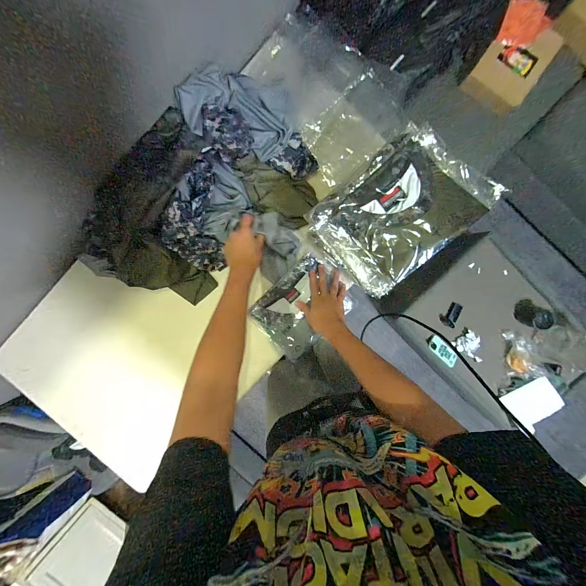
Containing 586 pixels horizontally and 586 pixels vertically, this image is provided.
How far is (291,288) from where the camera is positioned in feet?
2.243

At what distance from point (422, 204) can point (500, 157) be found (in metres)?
1.169

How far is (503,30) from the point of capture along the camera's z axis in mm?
913

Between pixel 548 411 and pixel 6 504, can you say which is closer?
pixel 6 504

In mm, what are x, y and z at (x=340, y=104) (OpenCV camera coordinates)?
(117, -470, 638)

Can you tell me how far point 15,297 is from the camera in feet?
2.908

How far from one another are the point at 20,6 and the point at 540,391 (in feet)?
6.580

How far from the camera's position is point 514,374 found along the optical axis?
1.145 m

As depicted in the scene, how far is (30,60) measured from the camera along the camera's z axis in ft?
1.578

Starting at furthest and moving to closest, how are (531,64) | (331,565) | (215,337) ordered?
1. (531,64)
2. (215,337)
3. (331,565)

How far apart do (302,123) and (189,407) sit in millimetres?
683

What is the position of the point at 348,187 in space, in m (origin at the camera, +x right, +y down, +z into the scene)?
(0.104, -0.199, 0.480)

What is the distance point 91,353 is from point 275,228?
0.743 meters

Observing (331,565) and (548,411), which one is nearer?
(331,565)

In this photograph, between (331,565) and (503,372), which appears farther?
(503,372)

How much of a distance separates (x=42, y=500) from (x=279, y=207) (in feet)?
5.312

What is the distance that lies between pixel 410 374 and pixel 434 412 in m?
1.141

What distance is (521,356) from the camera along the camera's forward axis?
1.104m

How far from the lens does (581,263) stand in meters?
1.379

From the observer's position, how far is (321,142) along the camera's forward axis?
0.669m

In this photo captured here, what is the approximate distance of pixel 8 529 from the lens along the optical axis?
1011mm

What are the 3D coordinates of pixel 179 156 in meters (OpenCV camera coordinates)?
(-0.258, -0.312, 0.584)

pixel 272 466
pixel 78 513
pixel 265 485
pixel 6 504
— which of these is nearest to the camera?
pixel 265 485
